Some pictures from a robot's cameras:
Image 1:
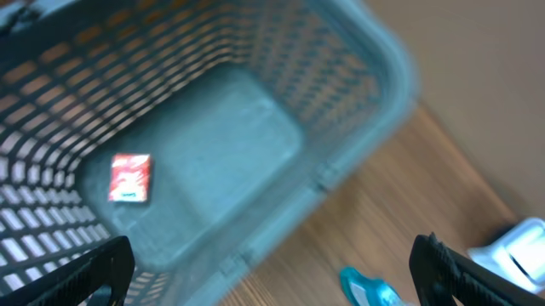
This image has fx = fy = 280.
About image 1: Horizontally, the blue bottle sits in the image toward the right.
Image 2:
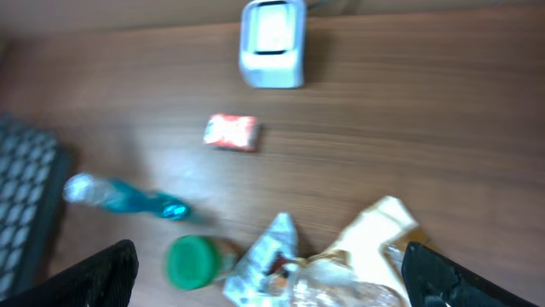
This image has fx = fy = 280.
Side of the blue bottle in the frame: left.
